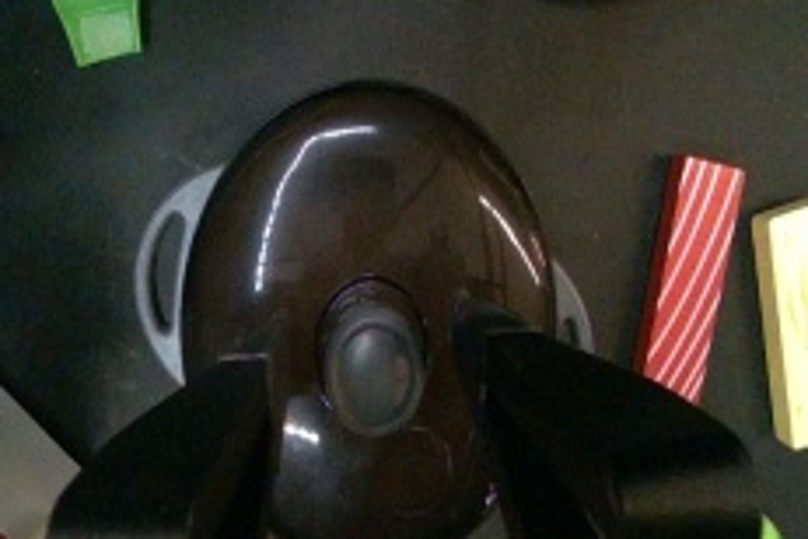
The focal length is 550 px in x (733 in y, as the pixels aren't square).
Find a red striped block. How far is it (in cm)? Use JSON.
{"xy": [701, 204], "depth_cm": 21.8}
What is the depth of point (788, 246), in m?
0.222
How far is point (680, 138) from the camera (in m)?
0.226
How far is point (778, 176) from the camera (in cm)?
22.9
